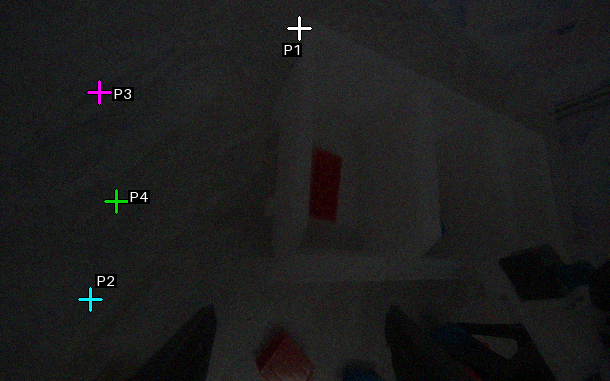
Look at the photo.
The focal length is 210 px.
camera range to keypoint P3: 16.5 cm
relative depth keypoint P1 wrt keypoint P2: 10.9 cm
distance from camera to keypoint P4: 15.8 cm
